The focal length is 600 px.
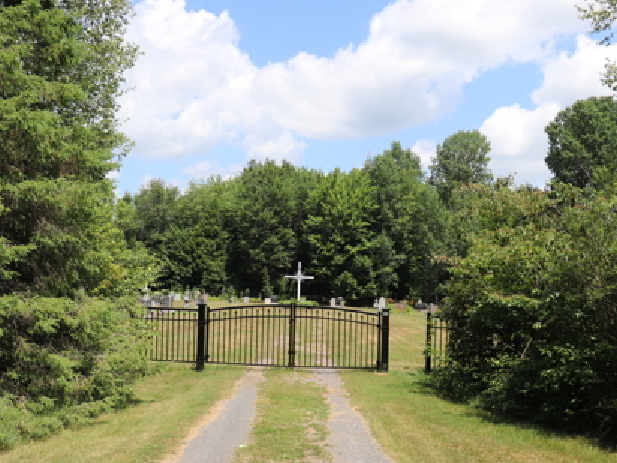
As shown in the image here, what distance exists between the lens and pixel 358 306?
2019 inches

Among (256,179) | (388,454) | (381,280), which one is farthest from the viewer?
(256,179)

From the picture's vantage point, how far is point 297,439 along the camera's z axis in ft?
23.9

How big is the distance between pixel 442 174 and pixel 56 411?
66616 mm

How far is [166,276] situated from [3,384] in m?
52.6

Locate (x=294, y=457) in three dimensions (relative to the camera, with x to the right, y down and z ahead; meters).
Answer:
(-0.16, 2.49, 6.49)

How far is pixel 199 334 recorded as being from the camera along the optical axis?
1411cm

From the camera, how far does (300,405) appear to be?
9583 mm

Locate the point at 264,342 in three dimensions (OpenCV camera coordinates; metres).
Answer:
(-1.49, 3.73, 19.91)

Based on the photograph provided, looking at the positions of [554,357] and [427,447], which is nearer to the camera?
[427,447]

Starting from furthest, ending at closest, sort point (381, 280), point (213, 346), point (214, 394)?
1. point (381, 280)
2. point (213, 346)
3. point (214, 394)

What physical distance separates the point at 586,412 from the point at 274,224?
4983cm

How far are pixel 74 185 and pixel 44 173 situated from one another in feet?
2.67

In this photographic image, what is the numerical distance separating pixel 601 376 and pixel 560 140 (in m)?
56.5

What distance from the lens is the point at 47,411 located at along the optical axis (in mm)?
7962

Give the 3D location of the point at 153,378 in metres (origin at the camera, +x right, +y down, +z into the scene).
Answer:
(-3.50, 3.31, 13.17)

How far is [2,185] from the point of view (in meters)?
7.33

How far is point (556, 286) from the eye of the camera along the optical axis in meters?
8.52

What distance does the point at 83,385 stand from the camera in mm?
8516

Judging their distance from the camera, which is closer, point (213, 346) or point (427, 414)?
point (427, 414)

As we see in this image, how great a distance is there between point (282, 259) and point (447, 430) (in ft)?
158

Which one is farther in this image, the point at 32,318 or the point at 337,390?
the point at 337,390

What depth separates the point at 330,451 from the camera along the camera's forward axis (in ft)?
22.4
